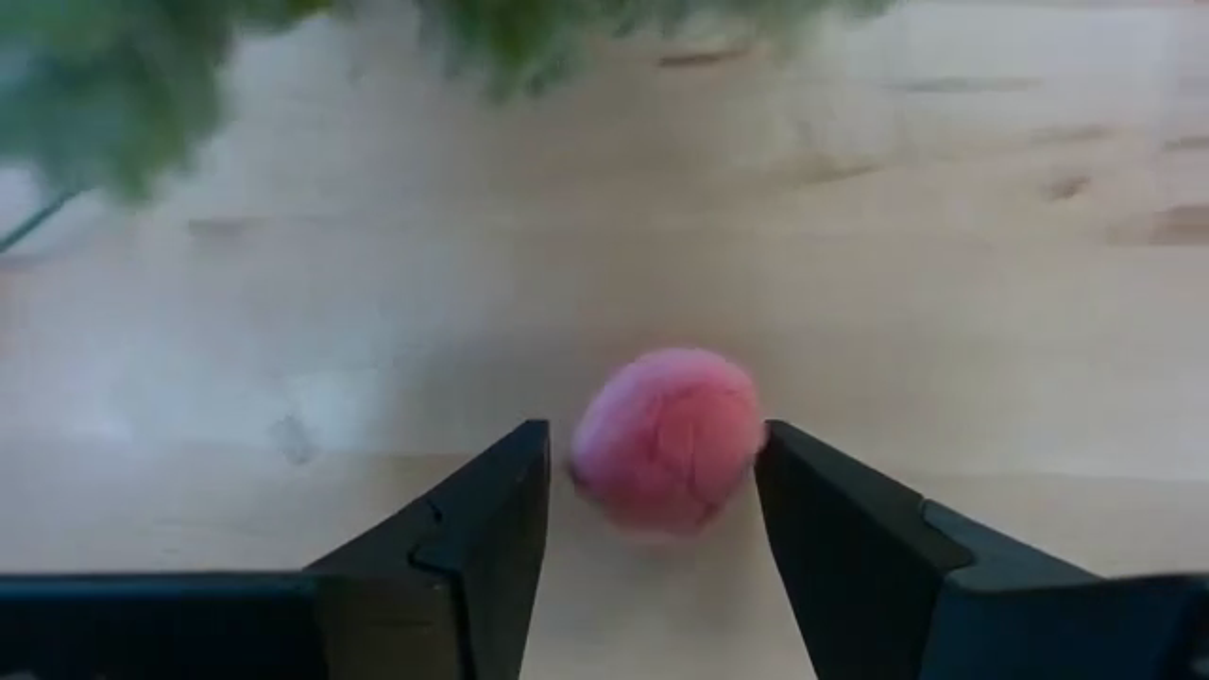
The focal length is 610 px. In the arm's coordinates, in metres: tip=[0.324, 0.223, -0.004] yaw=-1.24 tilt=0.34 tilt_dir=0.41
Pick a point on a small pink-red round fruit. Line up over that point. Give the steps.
Small pink-red round fruit: pixel (667, 439)
Spot straight below the gripper: (665, 453)
Gap right in the picture ~ 0.000 m
Gap up in the picture ~ 0.003 m
Picture right, in the arm's axes = (cos(yaw), sin(yaw)) = (cos(-1.24), sin(-1.24)) = (0.325, -0.946)
Picture up, in the arm's axes = (-sin(yaw), cos(yaw)) = (0.946, 0.325)
Move = gap right * picture right + gap up * picture up = 0.000 * (0.325, -0.946) + 0.003 * (0.946, 0.325) = (0.003, 0.001) m
Target = tip + move = (0.324, 0.223) + (0.003, 0.001) = (0.327, 0.224) m
Length of the move = sqrt(0.003**2 + 0.001**2) = 0.003 m
Already lined up (within 0.02 m)? 0.003 < 0.02, so yes
